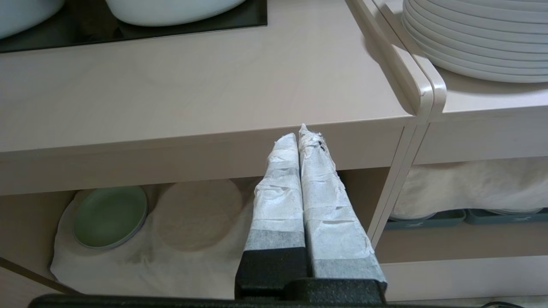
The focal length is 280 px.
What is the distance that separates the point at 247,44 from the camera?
412 millimetres

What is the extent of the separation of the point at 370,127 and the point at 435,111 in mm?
69

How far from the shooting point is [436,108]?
28.2 cm

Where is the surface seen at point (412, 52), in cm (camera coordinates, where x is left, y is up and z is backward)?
(-16.0, 12.2, -31.8)

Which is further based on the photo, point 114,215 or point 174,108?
point 114,215

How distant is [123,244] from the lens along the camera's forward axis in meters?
0.67

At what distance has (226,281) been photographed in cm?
66.6

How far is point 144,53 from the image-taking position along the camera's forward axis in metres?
0.43

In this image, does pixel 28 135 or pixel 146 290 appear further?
pixel 146 290

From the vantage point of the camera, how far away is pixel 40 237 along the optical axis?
2.187ft

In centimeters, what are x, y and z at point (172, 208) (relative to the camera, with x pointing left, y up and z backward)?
(27.0, -14.0, -71.9)

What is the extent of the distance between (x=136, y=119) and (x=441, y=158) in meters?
0.38

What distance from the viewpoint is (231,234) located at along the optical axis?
657 millimetres

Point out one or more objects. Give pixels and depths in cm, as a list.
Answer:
- beige counter [192,94]: 34.0 cm
- green plate [109,216]: 72.6 cm

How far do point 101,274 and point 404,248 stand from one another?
2.431ft

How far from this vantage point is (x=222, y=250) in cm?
64.2

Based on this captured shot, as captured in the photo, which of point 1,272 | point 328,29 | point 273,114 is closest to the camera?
point 273,114

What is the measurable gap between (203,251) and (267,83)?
461 millimetres
